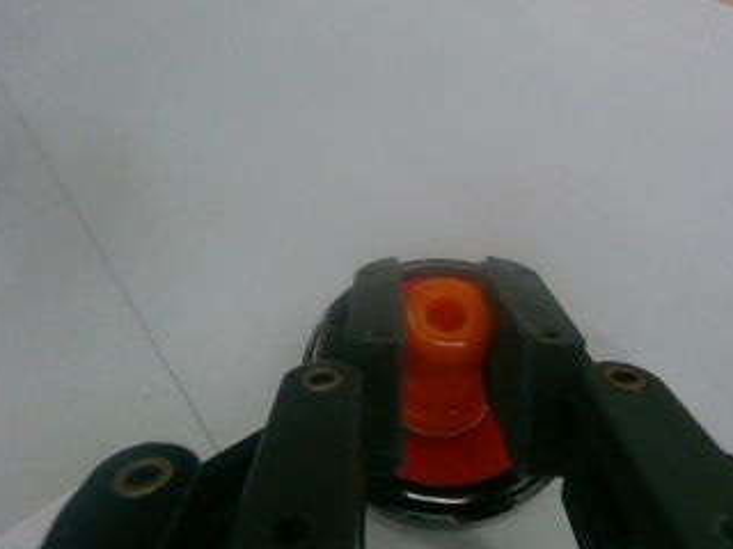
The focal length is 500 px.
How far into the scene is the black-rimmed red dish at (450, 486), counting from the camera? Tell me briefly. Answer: The range from the camera to the black-rimmed red dish at (450, 486) is 104 mm.
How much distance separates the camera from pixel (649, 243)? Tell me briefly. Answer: The camera is separated from pixel (649, 243) by 152 mm.
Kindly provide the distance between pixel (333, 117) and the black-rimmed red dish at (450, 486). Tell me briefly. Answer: Between pixel (333, 117) and the black-rimmed red dish at (450, 486), the distance is 149 mm.
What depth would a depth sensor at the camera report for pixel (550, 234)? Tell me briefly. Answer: The range from the camera to pixel (550, 234) is 157 mm.
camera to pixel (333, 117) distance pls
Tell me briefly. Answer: Pixel (333, 117) has a depth from the camera of 202 mm.
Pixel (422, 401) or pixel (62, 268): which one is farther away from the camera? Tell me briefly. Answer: Of pixel (422, 401) and pixel (62, 268), the camera is farther from pixel (62, 268).
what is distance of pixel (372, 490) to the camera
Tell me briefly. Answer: The z-distance from the camera to pixel (372, 490) is 104 mm.
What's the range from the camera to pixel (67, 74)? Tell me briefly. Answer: The z-distance from the camera to pixel (67, 74) is 236 mm.
